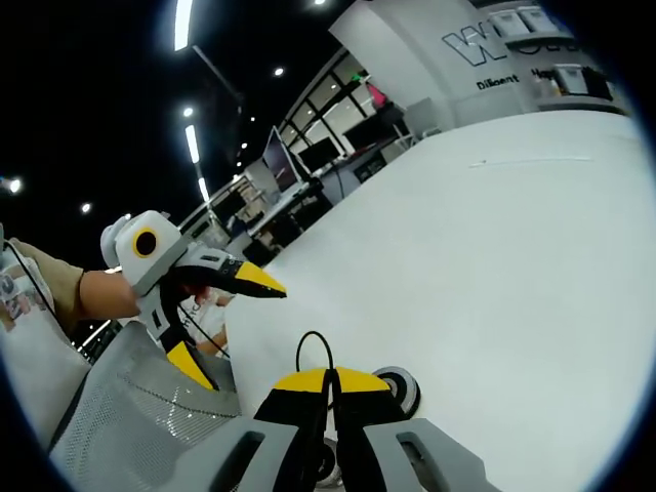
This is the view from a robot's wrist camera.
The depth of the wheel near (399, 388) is 118mm.
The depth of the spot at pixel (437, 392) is 115mm.
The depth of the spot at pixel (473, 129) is 588mm.
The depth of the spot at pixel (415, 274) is 227mm.
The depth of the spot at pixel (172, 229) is 172mm.
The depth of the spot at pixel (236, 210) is 3003mm.
